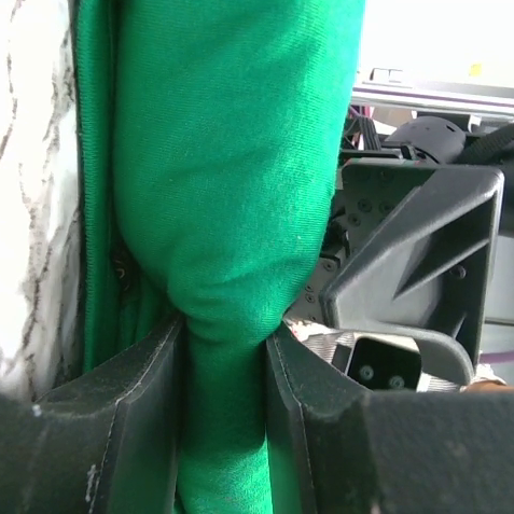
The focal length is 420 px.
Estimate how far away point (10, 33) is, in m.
0.074
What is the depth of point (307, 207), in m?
0.109
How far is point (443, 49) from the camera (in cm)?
217.2
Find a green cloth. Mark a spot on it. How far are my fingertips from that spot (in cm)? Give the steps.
Where the fingertips would meet: pixel (225, 313), depth ≈ 14.9 cm
Green cloth: pixel (220, 96), depth ≈ 10.0 cm
Ahead = object depth - fingertip depth = 10.0 - 14.9 = -4.9 cm
Right of the fingertips ≈ 0.1 cm
Down from the fingertips ≈ -5.8 cm
Distance = √(ahead² + right² + down²) = √((-4.9)² + 0.1² + (-5.8)²) = 7.6 cm
